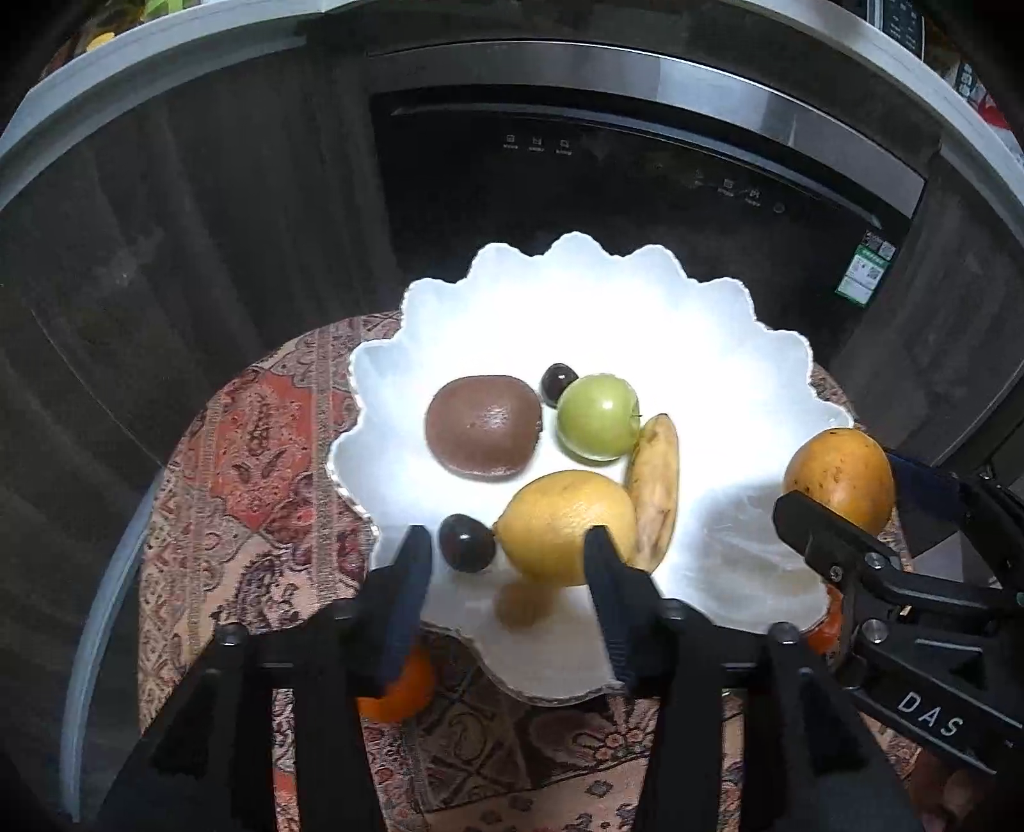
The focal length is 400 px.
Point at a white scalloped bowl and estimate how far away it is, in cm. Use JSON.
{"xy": [698, 359], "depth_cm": 25.3}
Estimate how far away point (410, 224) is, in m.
0.45
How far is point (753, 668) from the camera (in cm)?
6.0
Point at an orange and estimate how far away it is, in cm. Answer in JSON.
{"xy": [410, 692], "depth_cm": 14.0}
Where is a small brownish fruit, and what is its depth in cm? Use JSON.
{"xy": [840, 466], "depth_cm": 9.8}
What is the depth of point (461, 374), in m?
0.24
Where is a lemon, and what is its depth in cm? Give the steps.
Pixel: (549, 515)
Endpoints: (507, 556), (628, 498)
Apparent span = √((628 - 507)² + (556 - 498)²) = 134 px
Real span ≈ 5.8 cm
Distance = focal length · real span / apparent span = 400 · 5.8 / 134 = 17.3 cm
